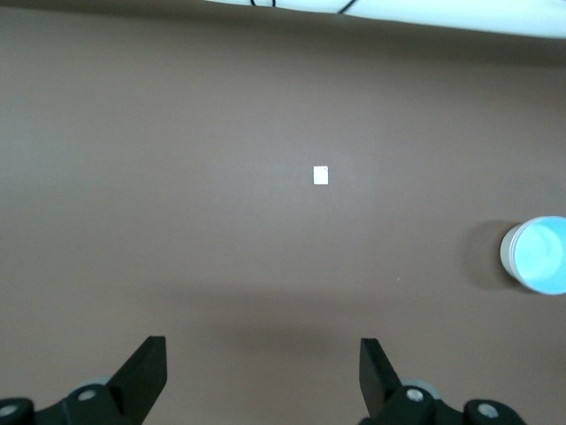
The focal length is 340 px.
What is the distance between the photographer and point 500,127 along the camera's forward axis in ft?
1.90

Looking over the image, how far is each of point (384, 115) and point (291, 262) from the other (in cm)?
29.6

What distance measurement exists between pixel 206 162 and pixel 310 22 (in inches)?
11.79

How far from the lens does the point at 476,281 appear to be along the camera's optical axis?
1.897 ft

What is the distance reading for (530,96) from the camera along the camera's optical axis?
1.898 feet

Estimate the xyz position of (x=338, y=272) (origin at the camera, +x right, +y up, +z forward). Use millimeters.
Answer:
(89, -95, 581)

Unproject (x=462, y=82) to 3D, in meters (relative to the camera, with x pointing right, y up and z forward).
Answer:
(0.301, 0.228, 0.581)

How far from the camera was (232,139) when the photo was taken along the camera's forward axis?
58.7 cm

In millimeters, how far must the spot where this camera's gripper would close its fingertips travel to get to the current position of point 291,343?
444

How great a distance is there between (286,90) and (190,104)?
0.17 metres

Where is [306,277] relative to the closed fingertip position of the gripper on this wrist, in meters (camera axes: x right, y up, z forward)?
(0.045, -0.041, 0.418)

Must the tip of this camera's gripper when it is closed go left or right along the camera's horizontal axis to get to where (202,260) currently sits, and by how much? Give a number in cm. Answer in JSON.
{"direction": "left", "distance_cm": 13.1}

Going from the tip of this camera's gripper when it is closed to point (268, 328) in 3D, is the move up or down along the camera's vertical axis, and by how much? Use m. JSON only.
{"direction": "down", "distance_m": 0.129}

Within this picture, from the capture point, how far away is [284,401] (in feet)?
1.90

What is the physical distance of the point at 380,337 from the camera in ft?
1.90

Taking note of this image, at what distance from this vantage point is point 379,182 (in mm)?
582

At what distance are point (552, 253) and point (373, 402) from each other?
59.0 cm

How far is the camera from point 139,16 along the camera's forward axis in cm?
58.9

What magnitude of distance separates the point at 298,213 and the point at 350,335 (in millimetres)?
224

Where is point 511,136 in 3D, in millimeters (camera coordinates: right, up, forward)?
(385, 135, 579)

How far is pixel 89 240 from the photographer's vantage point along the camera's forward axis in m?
0.59

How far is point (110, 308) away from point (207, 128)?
1.153 ft
